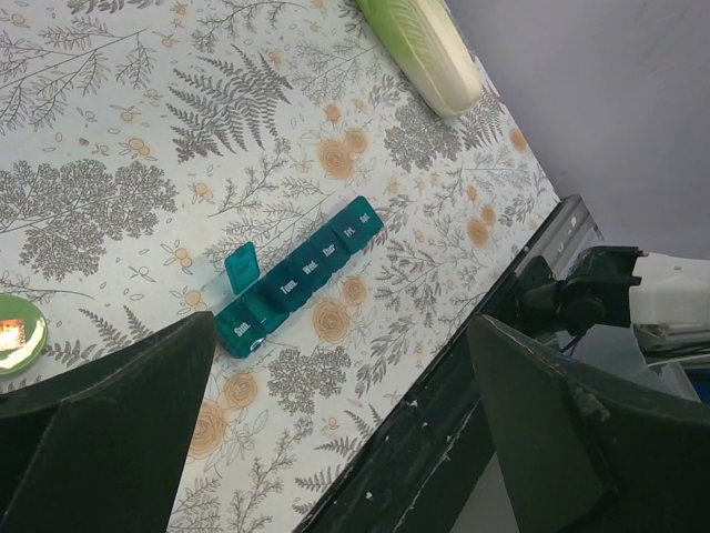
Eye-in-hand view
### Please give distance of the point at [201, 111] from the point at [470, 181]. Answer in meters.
0.356

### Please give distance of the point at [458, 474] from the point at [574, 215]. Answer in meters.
0.483

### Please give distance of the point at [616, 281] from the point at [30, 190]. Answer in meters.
0.526

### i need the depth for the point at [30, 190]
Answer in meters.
0.298

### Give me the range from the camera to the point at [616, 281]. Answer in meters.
0.448

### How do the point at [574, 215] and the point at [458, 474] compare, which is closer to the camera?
point at [458, 474]

